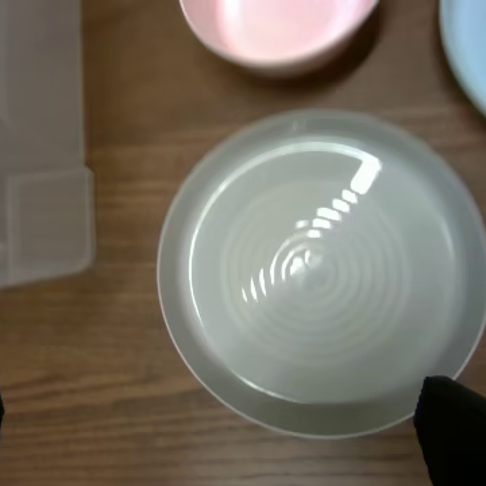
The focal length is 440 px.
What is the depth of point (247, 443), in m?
0.27
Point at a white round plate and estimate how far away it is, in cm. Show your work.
Position in the image: (324, 261)
Opposite edges: (199, 376), (448, 167)
Span in the image = √((448 - 199)² + (376 - 167)²) = 325 px
True span ≈ 19.3 cm
Distance from the camera = focal length · true span / span in the image = 440 · 19.3 / 325 = 26.1 cm
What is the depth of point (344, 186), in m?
0.26
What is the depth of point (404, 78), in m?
0.26
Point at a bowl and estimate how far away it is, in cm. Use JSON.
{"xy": [280, 38], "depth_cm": 28.0}
